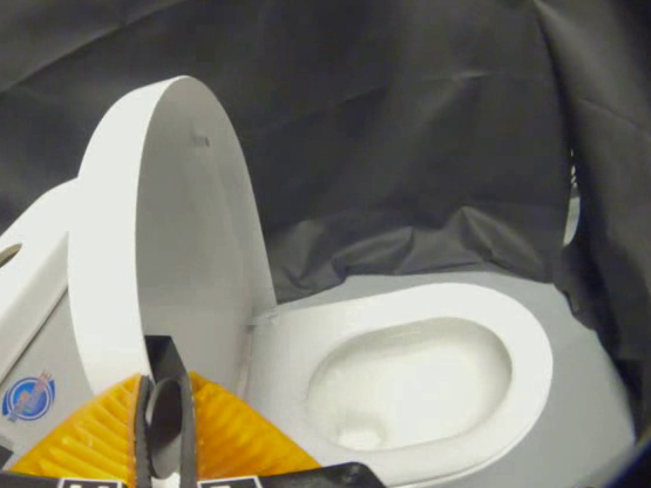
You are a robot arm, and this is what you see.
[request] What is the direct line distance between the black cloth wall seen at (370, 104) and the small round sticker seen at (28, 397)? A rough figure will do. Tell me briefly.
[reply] Somewhere around 37in.
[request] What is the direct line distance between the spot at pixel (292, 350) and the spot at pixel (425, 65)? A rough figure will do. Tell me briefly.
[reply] Somewhere around 32in.
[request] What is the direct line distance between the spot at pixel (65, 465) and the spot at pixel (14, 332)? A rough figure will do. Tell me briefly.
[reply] Somewhere around 8in.
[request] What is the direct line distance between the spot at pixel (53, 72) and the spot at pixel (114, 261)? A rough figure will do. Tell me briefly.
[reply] Somewhere around 33in.
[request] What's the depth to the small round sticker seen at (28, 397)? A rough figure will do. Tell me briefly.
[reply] That's 8in.
